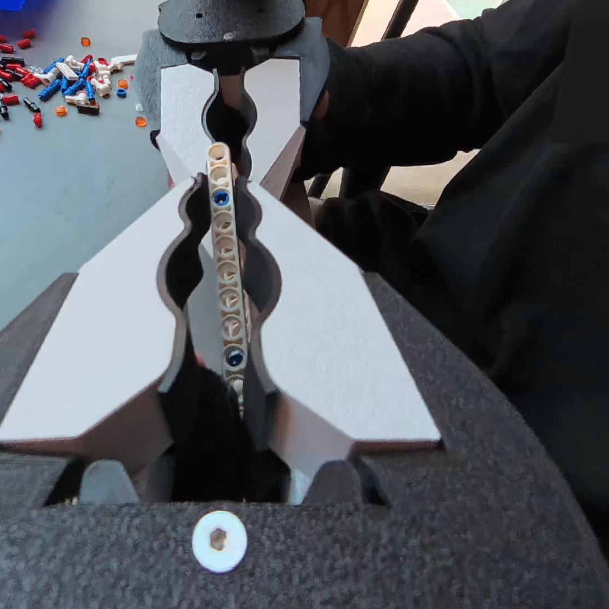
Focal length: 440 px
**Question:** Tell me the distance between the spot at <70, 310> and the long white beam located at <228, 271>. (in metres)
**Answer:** Around 0.05 m.

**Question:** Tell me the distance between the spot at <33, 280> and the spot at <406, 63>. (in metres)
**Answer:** Around 0.33 m.

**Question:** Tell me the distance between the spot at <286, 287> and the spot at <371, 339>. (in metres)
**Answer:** Around 0.02 m.

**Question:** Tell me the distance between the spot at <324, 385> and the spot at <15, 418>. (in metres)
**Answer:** Around 0.05 m.

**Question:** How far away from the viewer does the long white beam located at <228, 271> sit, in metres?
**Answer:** Looks like 0.13 m.

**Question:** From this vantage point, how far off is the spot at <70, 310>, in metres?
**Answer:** It's 0.08 m away.

